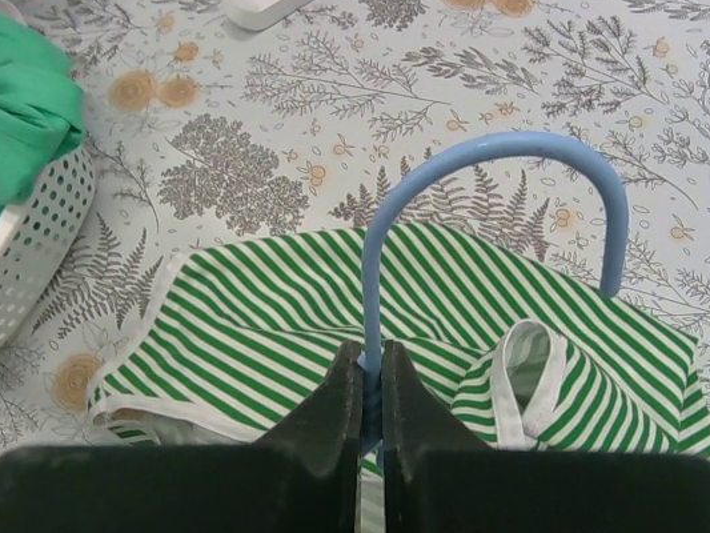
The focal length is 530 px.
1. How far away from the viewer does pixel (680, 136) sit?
About 14.7 inches
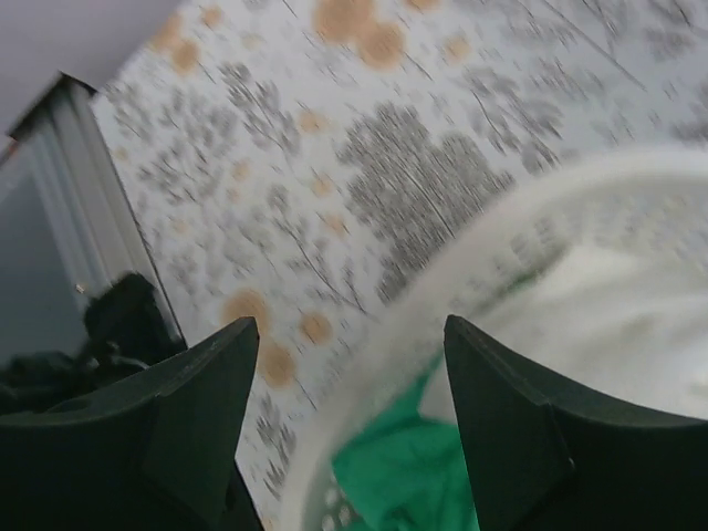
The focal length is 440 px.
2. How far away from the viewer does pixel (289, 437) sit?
About 11.1 inches
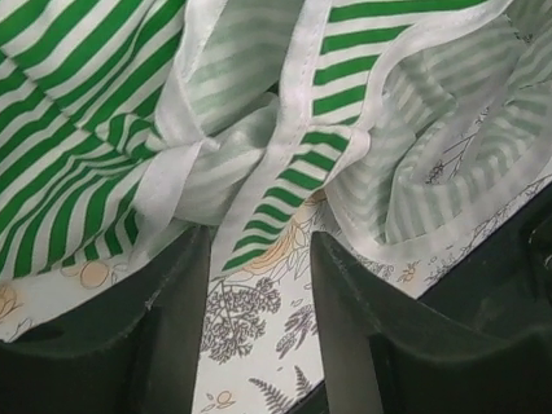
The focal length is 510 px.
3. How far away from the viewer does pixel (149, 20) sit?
About 6.2 inches
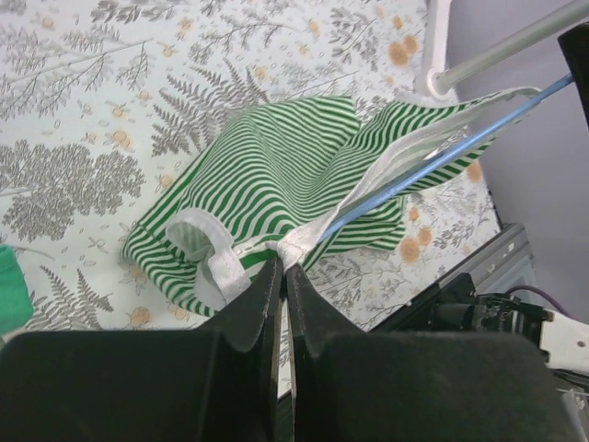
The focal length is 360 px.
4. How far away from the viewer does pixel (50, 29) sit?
About 13.0 inches
